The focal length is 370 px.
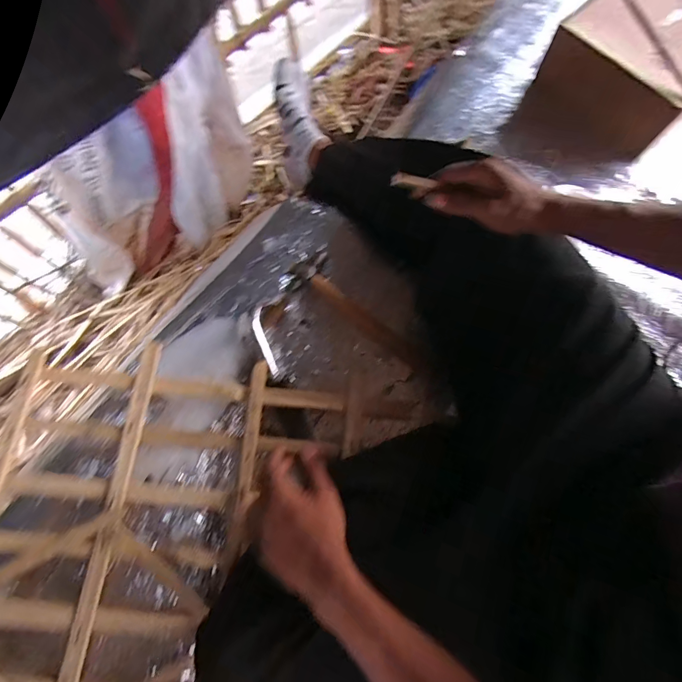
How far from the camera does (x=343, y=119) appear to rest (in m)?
1.299

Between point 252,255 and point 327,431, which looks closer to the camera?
point 327,431

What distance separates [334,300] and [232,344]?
0.167 m

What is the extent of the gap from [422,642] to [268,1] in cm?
147.0

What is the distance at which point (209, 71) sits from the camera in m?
0.906

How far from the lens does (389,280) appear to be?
604mm

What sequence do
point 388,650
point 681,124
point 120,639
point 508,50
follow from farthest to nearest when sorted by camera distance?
point 508,50
point 681,124
point 120,639
point 388,650

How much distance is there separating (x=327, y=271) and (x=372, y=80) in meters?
1.063

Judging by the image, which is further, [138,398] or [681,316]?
[681,316]

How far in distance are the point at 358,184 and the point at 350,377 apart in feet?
1.113

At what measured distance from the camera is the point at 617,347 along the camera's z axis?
17.28 inches

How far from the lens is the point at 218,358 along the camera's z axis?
21.26 inches

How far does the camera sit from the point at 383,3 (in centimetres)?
122.2

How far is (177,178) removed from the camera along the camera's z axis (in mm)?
953

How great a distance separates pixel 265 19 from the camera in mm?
1119

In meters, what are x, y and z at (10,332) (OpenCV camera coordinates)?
(-1.053, -0.028, 1.183)

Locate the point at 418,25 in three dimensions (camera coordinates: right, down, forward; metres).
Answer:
(0.295, -1.198, 1.413)

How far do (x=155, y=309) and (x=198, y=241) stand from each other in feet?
0.801

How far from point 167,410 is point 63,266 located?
38.26 inches

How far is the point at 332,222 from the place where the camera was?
0.653 metres

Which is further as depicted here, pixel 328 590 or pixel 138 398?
pixel 138 398

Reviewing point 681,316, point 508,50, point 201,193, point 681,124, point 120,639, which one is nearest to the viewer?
point 120,639

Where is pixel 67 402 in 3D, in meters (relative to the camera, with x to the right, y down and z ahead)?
(-0.356, 0.080, 0.483)
